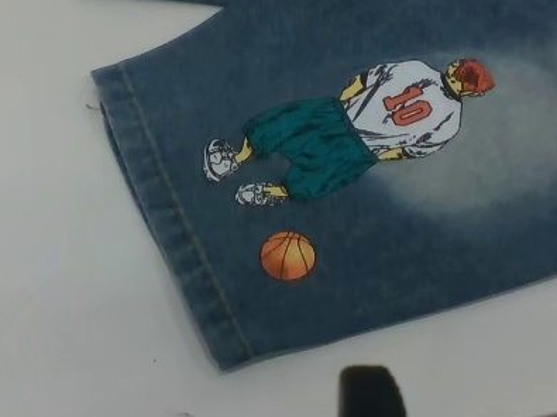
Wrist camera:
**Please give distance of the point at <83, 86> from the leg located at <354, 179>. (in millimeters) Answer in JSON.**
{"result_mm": 157}

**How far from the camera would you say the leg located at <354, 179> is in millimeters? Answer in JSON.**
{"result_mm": 445}

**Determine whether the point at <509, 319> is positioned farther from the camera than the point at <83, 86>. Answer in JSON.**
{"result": false}

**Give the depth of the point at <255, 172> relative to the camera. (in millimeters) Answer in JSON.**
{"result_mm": 447}

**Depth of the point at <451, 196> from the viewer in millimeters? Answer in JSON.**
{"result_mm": 442}

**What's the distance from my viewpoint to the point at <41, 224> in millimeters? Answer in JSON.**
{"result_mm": 427}

